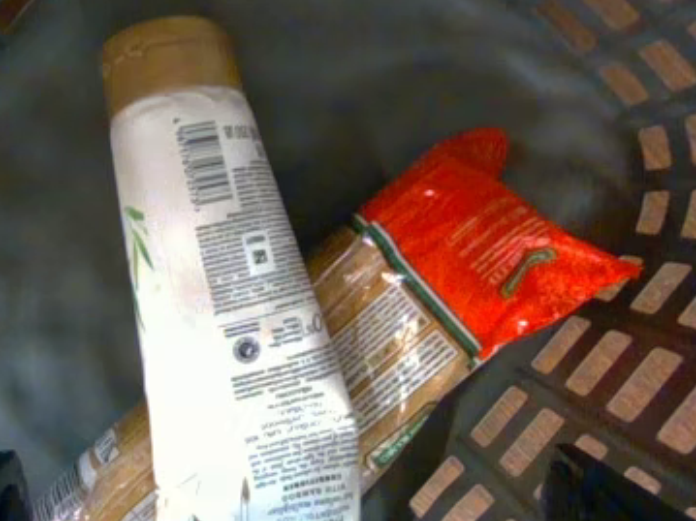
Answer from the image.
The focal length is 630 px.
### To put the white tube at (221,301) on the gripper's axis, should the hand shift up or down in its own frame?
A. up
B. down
B.

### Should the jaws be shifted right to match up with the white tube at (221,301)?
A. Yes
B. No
B.

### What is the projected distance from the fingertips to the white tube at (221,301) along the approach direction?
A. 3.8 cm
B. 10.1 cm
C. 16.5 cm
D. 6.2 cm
B.

